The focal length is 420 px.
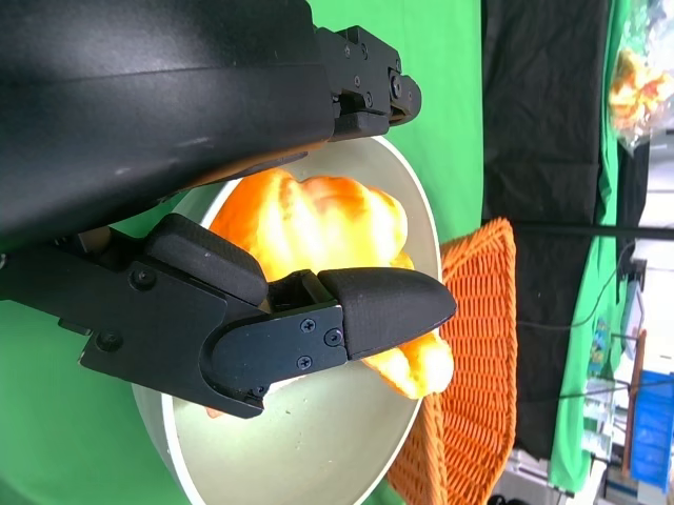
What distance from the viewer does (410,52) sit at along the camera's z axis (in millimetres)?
401

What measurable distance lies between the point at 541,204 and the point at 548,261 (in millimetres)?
125

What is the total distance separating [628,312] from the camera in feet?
4.55

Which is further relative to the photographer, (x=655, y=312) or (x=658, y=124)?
(x=655, y=312)

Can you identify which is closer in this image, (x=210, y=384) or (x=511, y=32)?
(x=210, y=384)

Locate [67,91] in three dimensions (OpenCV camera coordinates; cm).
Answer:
(-3.0, -1.7, 4.3)

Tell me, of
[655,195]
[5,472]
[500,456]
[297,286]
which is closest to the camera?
[297,286]

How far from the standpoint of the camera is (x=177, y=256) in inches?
2.87

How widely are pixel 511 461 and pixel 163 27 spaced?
126.1 cm

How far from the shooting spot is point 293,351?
0.08 metres

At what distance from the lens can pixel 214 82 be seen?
0.179ft

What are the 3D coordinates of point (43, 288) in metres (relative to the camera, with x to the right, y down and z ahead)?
(-0.046, 0.005, 0.062)

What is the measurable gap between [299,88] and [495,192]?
918mm

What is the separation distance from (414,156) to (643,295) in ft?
5.87

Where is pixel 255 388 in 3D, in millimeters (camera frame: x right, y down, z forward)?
(-18, 27, 82)

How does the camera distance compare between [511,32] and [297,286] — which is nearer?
[297,286]

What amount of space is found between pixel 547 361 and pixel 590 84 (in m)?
0.60

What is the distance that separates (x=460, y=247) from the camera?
0.32 meters

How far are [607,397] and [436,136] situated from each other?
818 mm

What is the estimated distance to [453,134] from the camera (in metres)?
0.49

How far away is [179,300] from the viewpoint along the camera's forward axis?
2.79 inches

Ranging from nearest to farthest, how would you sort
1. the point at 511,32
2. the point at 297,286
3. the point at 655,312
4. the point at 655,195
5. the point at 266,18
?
the point at 266,18 < the point at 297,286 < the point at 511,32 < the point at 655,195 < the point at 655,312

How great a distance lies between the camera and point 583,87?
0.77 metres
